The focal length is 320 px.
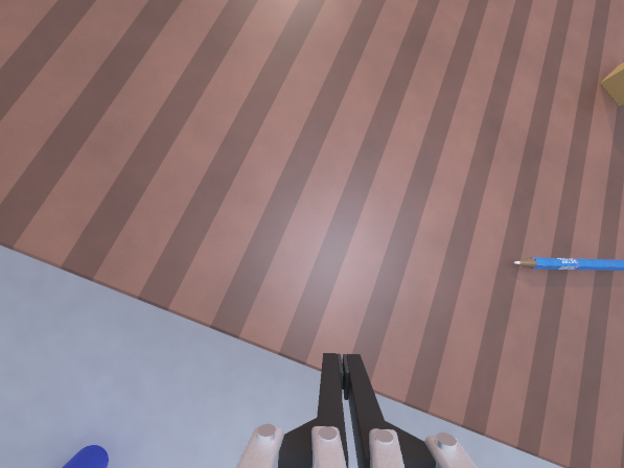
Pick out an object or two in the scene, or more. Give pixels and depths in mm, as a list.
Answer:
- pencil [581,264]: 261 mm

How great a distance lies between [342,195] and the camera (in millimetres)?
234

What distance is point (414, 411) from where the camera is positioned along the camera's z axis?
1.090 meters

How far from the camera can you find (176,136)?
214 millimetres

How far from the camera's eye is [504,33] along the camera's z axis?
0.309 m

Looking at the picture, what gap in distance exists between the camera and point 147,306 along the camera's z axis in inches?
38.03

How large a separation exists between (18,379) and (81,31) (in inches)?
41.51

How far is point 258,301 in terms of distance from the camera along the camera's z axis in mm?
205

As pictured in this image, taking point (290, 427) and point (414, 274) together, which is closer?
point (414, 274)

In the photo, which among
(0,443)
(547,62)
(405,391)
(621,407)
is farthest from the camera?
(0,443)

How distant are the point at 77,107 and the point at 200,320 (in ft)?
0.517

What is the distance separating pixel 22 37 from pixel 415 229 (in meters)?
0.295

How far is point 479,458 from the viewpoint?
1.108 metres

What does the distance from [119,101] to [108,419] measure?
1012mm

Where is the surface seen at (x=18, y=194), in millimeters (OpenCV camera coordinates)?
(-172, -23, 186)

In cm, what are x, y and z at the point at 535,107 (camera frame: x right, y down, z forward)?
(20.8, -11.8, 29.9)

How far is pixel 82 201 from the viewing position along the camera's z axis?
19.3 centimetres

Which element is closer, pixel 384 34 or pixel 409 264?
pixel 409 264
